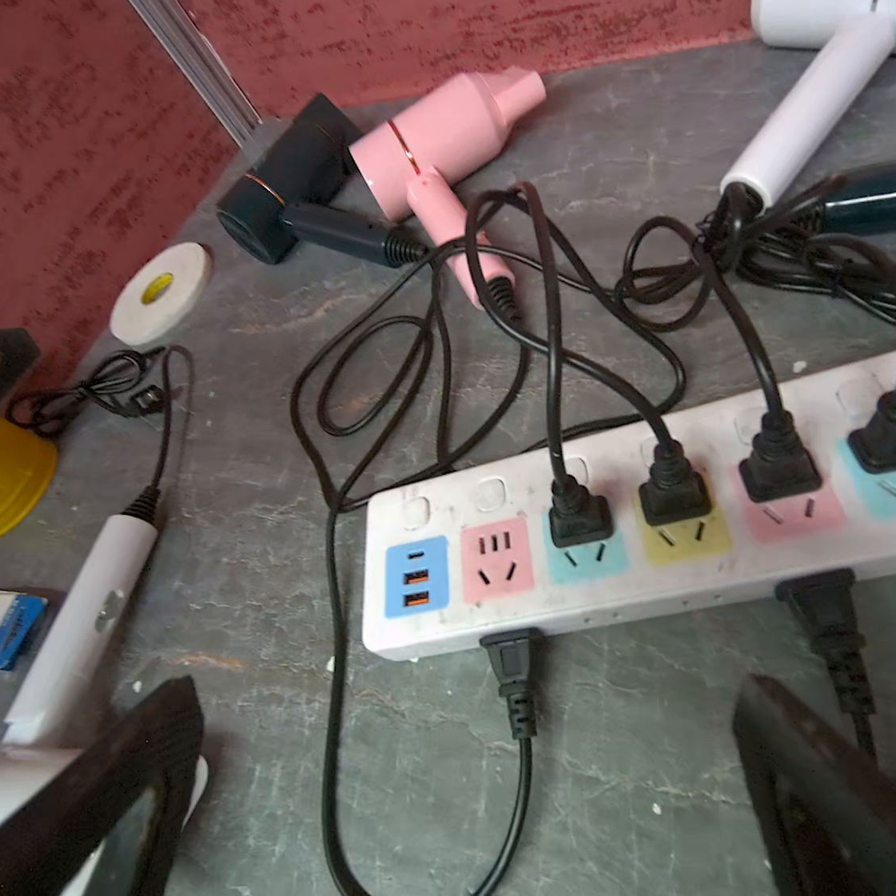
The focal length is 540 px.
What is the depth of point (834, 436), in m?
0.223
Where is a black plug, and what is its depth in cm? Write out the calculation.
Location: (677, 499)
Endpoints: (639, 489), (699, 475)
Apparent size = √((699 − 639)² + (489 − 475)²) = 62 px
Actual size ≈ 2.5 cm
Distance = focal length × actual size ÷ apparent size = 540 × 2.5 ÷ 62 = 21.8 cm
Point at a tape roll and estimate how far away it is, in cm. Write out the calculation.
Location: (160, 295)
Endpoints: (117, 338), (205, 250)
Apparent size = √((205 − 117)² + (338 − 250)²) = 124 px
Actual size ≈ 12.2 cm
Distance = focal length × actual size ÷ apparent size = 540 × 12.2 ÷ 124 = 53.1 cm
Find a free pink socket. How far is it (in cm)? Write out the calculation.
Location: (495, 545)
Endpoints: (462, 565), (530, 555)
Apparent size = √((530 − 462)² + (565 − 555)²) = 69 px
Actual size ≈ 3.3 cm
Distance = focal length × actual size ÷ apparent size = 540 × 3.3 ÷ 69 = 25.8 cm
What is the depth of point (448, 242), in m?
0.366
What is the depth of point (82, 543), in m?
0.425
